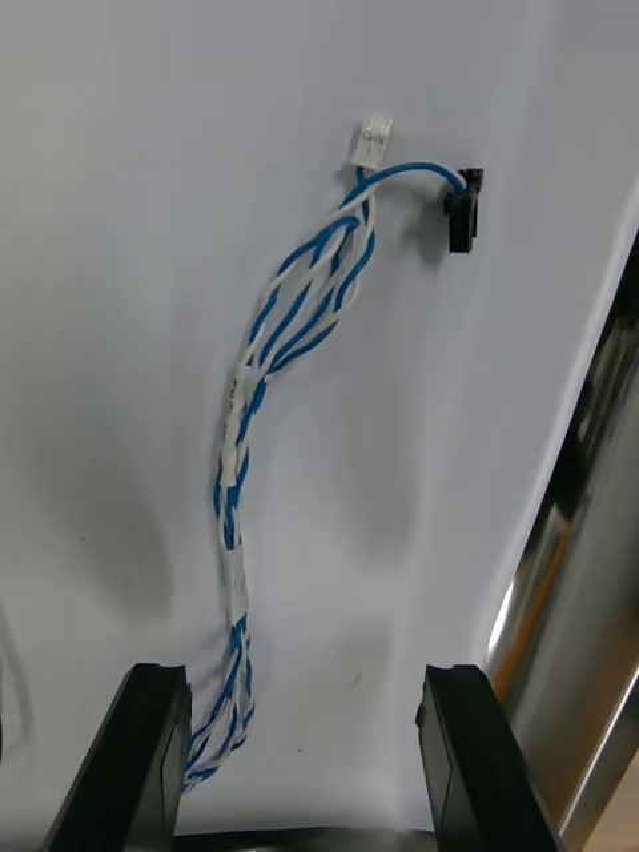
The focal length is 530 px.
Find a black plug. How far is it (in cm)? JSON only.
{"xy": [462, 211], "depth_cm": 8.8}
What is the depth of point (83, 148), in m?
0.078
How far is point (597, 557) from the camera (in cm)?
12.1
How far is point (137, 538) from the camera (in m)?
0.107
